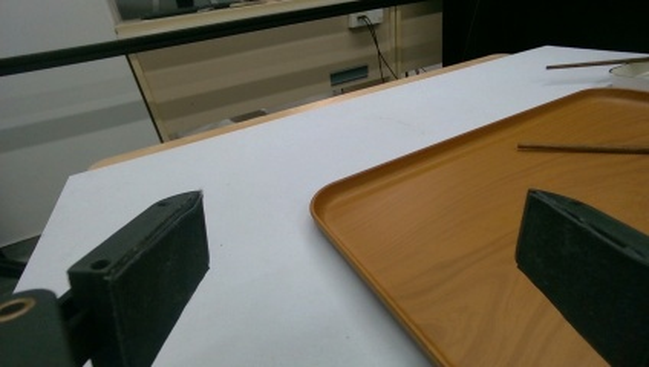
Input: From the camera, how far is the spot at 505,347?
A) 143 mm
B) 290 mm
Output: A
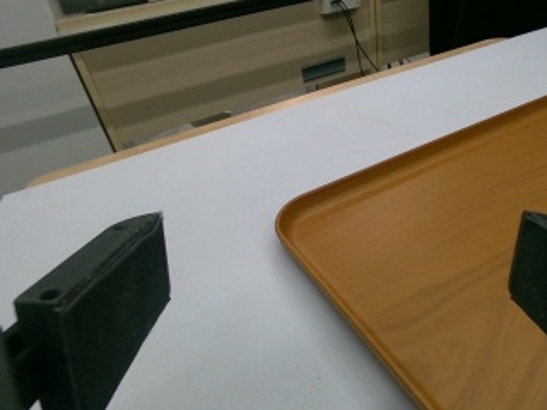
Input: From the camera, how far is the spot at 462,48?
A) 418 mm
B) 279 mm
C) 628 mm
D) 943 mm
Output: C
